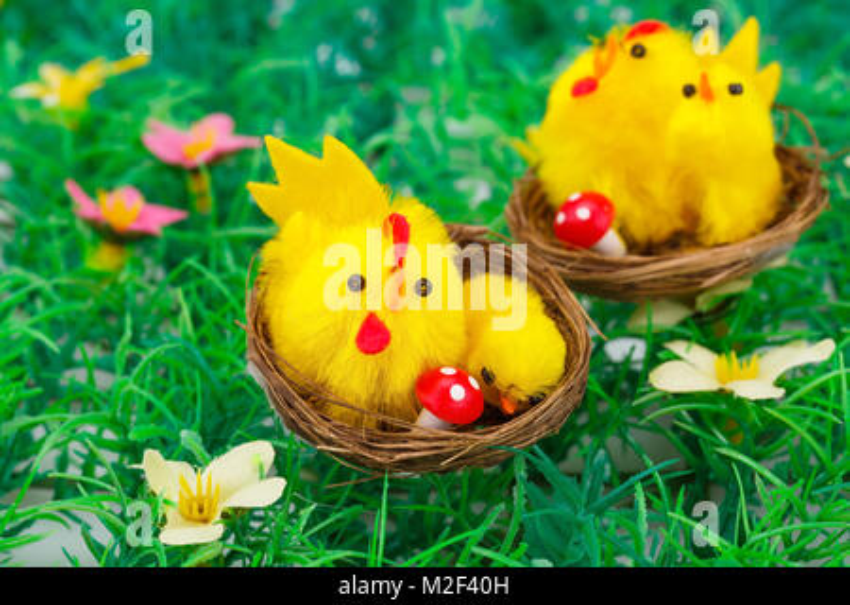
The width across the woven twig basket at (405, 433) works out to 2.2 in.
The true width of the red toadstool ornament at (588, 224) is 0.5 in.
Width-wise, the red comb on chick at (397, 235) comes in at 0.2 in.
